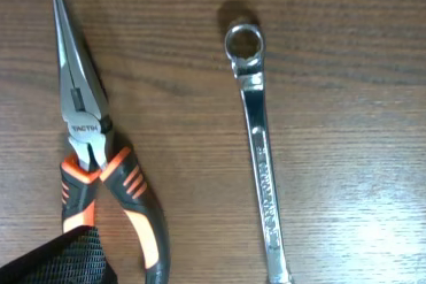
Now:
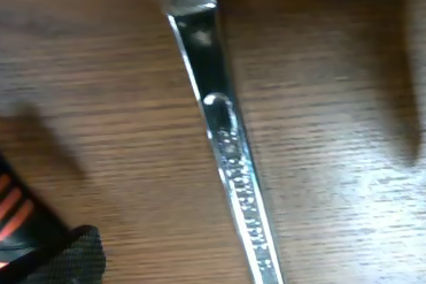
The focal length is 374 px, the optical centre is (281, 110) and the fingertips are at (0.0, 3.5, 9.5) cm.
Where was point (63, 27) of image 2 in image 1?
[188, 90]
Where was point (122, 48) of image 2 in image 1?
[213, 103]
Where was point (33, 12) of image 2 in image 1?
[177, 82]
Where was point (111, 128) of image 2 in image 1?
[199, 143]
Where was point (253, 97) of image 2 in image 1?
[275, 132]
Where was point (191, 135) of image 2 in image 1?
[240, 150]
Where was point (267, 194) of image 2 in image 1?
[277, 190]
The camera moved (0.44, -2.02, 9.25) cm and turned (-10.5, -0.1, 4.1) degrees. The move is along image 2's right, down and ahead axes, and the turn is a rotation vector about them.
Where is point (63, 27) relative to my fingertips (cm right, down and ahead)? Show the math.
In image 1: (188, 90)
Lens distortion: small
Without the rotation = (188, 90) rotated by (10.5, 0.1, -4.1) degrees = (183, 27)
Disparity in x = 183 − 63 = 120 px
Pixels from centre = 183 − 281 = -98 px
Depth = (focal length × move right − pixels from centre × move ahead) / disparity = (374 × 0.44 − (-98) × 9.25) / 120 = (164.56 − (-906.5)) / 120 = 1071.06 / 120 = 8.9 cm
Right of the camera = (x − centre x) × depth / focal length = (63 − 281) × 8.9 / 374 = -5.2 cm
Down from the camera = (y − centre y) × depth / focal length = (27 − 110) × 8.9 / 374 = -2.0 cm
From the fingertips = (right, down, depth) − fingertips = (-5.2, -2.0, 8.9) − (0.0, 3.5, 9.5) = (-5.2, -5.5, -0.6) cm
Between the fingers? no
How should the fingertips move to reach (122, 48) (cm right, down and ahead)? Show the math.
In image 1: (213, 103)
Lens distortion: small
Without the rotation = (213, 103) rotated by (10.5, 0.1, -4.1) degrees = (210, 39)
Disparity in x = 210 − 122 = 88 px
Pixels from centre = 210 − 281 = -71 px
Depth = (focal length × move right − pixels from centre × move ahead) / disparity = (374 × 0.44 − (-71) × 9.25) / 88 = (164.56 − (-656.75)) / 88 = 821.31 / 88 = 9.3 cm
Right of the camera = (x − centre x) × depth / focal length = (122 − 281) × 9.3 / 374 = -4.0 cm
Down from the camera = (y − centre y) × depth / focal length = (48 − 110) × 9.3 / 374 = -1.5 cm
From the fingertips = (right, down, depth) − fingertips = (-4.0, -1.5, 9.3) − (0.0, 3.5, 9.5) = (-4.0, -5.0, -0.2) cm
Between the fingers? no
